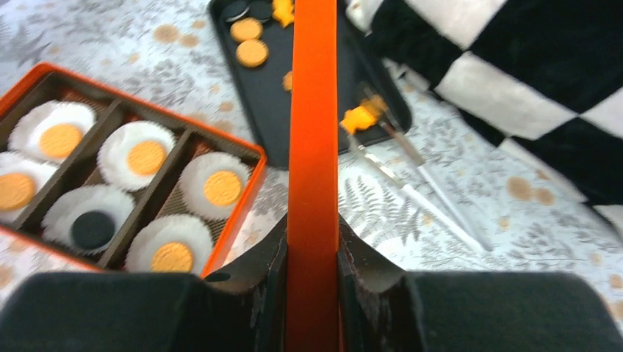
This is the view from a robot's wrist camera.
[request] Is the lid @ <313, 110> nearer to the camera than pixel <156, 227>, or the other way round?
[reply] lid @ <313, 110>
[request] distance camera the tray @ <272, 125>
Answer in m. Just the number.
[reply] 0.473
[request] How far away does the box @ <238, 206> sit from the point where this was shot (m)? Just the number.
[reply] 0.366
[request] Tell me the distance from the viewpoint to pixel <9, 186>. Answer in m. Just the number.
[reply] 0.381
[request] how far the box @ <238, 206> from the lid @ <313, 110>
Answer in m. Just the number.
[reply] 0.270
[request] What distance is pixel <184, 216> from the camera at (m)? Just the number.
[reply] 0.389
